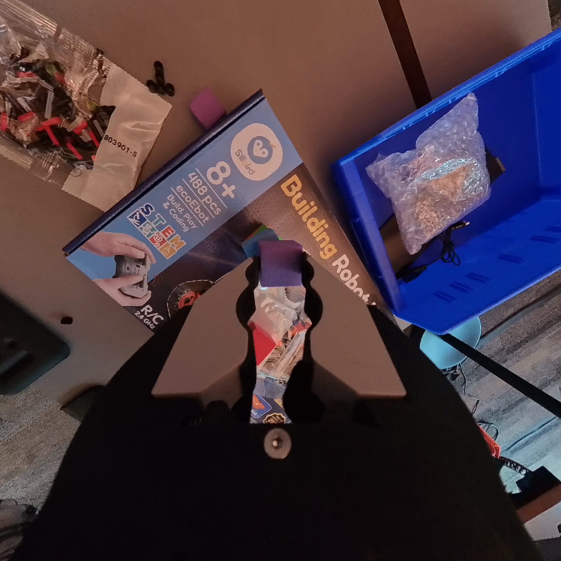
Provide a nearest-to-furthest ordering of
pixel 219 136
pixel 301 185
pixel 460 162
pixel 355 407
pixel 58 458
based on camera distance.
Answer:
pixel 355 407
pixel 219 136
pixel 301 185
pixel 460 162
pixel 58 458

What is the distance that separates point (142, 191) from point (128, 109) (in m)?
0.092

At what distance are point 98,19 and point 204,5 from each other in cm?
9.4

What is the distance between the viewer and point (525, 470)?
1.186 metres

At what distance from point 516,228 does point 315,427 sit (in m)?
0.422

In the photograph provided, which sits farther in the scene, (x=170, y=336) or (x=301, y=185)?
(x=301, y=185)

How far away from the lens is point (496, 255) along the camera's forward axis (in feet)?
0.981

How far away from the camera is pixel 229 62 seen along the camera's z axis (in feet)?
0.761

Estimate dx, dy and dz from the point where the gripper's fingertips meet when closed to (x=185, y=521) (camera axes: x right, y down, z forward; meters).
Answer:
(-0.016, 0.055, -0.113)

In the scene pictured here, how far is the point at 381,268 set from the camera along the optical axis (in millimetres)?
276

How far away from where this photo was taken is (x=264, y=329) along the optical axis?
0.758 feet

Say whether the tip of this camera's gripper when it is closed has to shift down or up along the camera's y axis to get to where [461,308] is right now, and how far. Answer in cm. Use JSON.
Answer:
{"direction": "down", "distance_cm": 4.6}

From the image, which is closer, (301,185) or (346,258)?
(301,185)

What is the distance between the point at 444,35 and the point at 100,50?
1.141 feet

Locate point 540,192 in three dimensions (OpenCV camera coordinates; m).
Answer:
(0.370, -0.126, 0.336)

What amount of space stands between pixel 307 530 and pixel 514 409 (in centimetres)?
249.5

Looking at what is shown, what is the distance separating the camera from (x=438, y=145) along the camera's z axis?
0.237 meters

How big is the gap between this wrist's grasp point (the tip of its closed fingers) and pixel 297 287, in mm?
90

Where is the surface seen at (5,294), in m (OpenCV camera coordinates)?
(-0.304, 0.015, 0.260)

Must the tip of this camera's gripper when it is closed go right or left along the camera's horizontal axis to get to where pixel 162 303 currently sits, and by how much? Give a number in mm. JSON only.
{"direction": "left", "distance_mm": 119}

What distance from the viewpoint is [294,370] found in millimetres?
252

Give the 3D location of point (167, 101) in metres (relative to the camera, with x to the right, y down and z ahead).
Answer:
(-0.111, -0.177, 0.233)

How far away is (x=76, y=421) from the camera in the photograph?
1.116m

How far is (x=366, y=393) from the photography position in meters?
0.063

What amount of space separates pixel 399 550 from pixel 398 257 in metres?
0.334

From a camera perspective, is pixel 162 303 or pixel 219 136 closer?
pixel 219 136

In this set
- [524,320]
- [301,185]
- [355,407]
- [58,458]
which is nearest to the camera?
[355,407]
